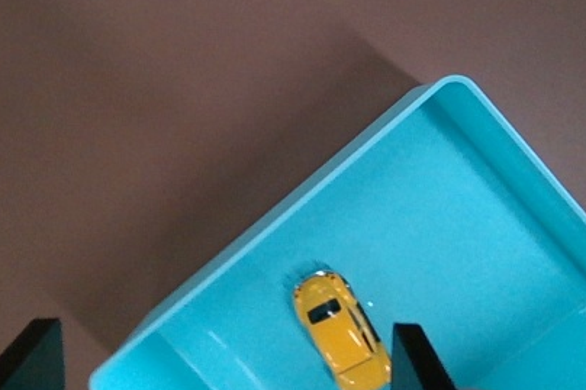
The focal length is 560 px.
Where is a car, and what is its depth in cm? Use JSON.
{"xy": [328, 309], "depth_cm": 42.7}
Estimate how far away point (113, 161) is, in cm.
45.6
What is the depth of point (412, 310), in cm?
45.2
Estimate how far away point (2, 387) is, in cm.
11.6
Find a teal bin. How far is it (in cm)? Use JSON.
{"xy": [450, 229], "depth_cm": 44.1}
